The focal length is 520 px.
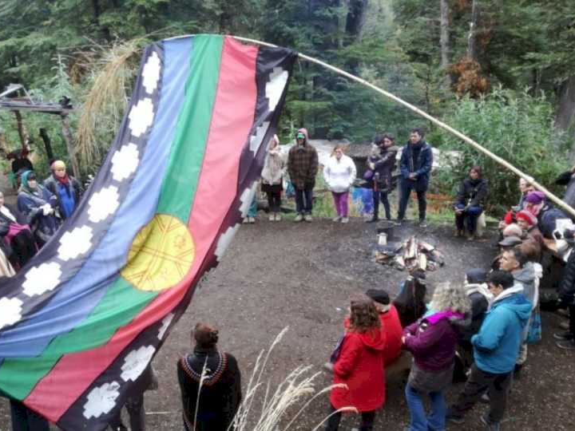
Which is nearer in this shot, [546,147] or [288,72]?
[288,72]

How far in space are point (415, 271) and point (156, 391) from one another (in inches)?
123

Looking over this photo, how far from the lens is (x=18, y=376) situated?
3.71m

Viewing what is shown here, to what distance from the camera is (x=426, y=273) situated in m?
8.76

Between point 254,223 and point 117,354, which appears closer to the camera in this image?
point 117,354

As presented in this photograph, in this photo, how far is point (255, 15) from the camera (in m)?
18.6

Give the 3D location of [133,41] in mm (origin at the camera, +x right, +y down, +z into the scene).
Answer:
(-1827, -2064, 6107)

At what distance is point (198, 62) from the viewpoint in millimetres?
4659

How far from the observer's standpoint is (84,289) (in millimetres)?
4039

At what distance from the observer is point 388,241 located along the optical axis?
9925mm

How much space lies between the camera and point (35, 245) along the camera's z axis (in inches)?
309

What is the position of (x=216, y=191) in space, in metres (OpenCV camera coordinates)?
(-0.61, -0.21, 4.41)

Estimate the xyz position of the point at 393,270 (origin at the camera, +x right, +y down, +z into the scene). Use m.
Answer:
(1.82, 0.94, 8.96)

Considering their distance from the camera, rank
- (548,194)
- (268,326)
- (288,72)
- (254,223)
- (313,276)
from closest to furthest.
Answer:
1. (548,194)
2. (288,72)
3. (268,326)
4. (313,276)
5. (254,223)

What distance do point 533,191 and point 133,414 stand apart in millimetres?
6724

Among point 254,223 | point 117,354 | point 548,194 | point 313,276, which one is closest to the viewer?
point 548,194

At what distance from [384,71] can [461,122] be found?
8640mm

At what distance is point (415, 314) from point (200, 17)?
14.9m

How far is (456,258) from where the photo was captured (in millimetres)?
9354

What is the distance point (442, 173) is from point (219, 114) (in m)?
9.31

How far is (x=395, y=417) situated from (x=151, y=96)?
3.97 meters

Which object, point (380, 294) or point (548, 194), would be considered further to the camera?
point (380, 294)

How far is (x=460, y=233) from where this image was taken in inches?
402
